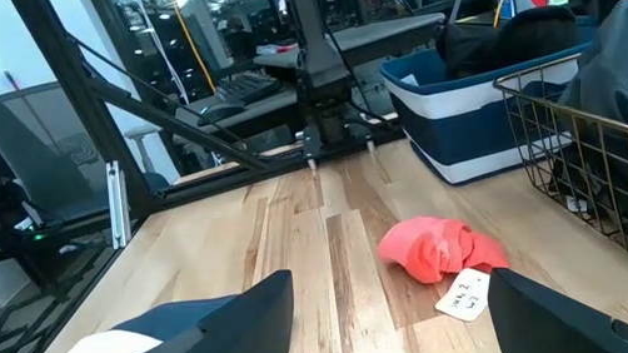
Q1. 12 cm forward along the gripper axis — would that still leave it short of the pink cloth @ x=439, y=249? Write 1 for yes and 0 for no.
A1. 1

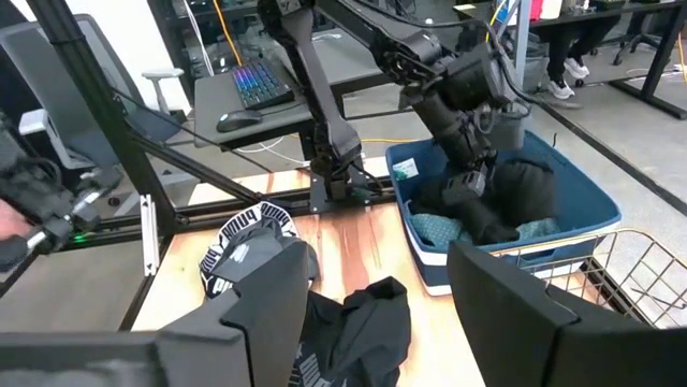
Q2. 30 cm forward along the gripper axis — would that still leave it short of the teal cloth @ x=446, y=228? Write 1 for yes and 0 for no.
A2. 1

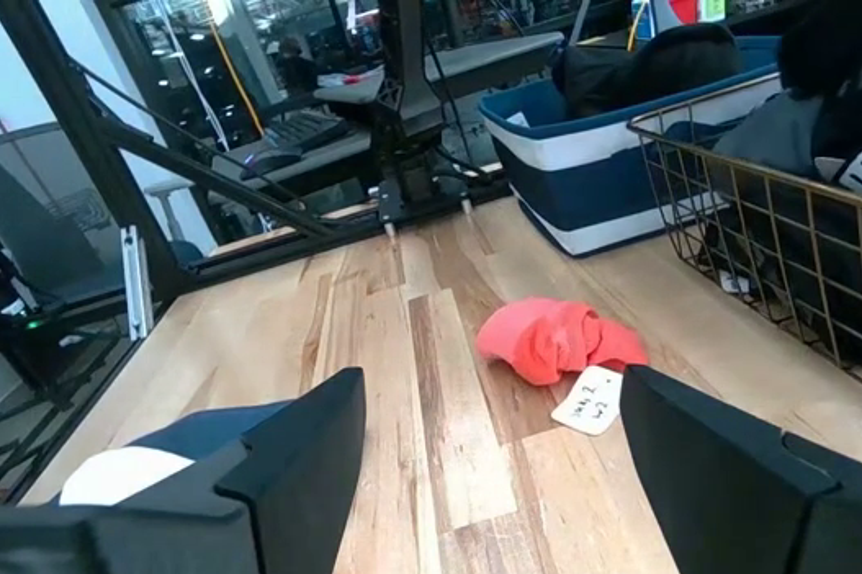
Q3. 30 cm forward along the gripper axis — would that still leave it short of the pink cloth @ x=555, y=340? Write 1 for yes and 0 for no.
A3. 0

